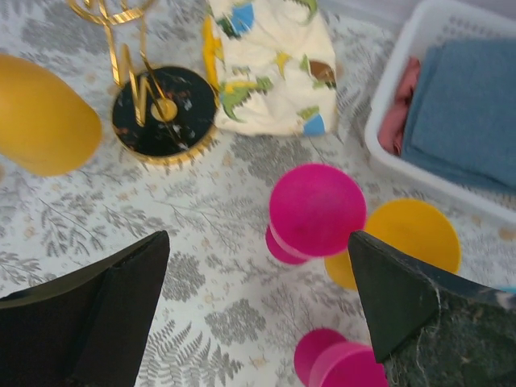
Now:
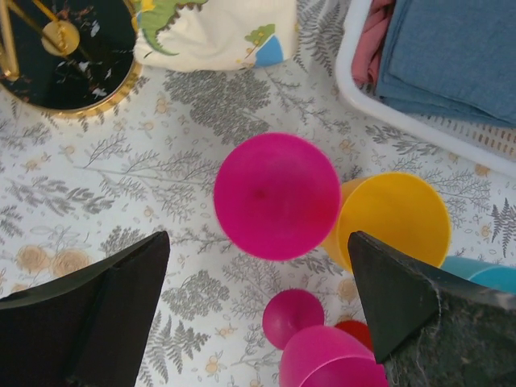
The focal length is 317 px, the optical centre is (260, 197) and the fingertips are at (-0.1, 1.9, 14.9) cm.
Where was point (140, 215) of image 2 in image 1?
[198, 244]
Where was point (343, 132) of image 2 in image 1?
[373, 192]
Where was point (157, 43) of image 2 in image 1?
[232, 113]
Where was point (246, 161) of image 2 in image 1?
[289, 193]
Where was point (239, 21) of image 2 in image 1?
[293, 103]
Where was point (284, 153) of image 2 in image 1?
[321, 187]
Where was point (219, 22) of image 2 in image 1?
[278, 103]
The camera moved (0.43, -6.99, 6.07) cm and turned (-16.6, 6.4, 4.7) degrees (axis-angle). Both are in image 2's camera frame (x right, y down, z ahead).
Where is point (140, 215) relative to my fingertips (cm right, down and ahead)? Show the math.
Same point in image 1: (198, 244)
Lens distortion: small
Without the rotation = (198, 244) rotated by (16.6, -6.4, -4.7) degrees = (161, 158)
Parallax in y = 158 - 215 = -57 px
Pixels from centre = 158 - 197 = -39 px
Depth = (focal length × move down - pixels from centre × move ahead) / parallax = (317 × (-6.99) - (-39) × 6.07) / (-57) = (-2215.83 - (-236.73)) / (-57) = -1979.1 / (-57) = 34.7 cm
Right of the camera = (x - centre x) × depth / focal length = (140 - 260) × 34.7 / 317 = -13.1 cm
Down from the camera = (y - centre y) × depth / focal length = (215 - 197) × 34.7 / 317 = 2.0 cm
From the fingertips = (right, down, depth) - fingertips = (-13.1, 2.0, 34.7) - (-0.1, 1.9, 14.9) = (-13.0, 0.1, 19.8) cm
If I closed now, would that point be between the fingertips? no
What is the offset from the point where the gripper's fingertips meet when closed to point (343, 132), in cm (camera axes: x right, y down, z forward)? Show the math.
Same point in image 1: (373, 192)
Lens distortion: small
Without the rotation = (373, 192) rotated by (16.6, -6.4, -4.7) degrees = (334, 91)
Parallax in y = 91 - 132 = -41 px
Pixels from centre = 91 - 197 = -106 px
Depth = (focal length × move down - pixels from centre × move ahead) / parallax = (317 × (-6.99) - (-106) × 6.07) / (-41) = (-2215.83 - (-643.42)) / (-41) = -1572.41 / (-41) = 38.4 cm
Right of the camera = (x - centre x) × depth / focal length = (343 - 260) × 38.4 / 317 = 10.1 cm
Down from the camera = (y - centre y) × depth / focal length = (132 - 197) × 38.4 / 317 = -7.9 cm
From the fingertips = (right, down, depth) - fingertips = (10.1, -7.9, 38.4) - (-0.1, 1.9, 14.9) = (10.2, -9.8, 23.5) cm
If I closed now, would that point be between the fingertips? no
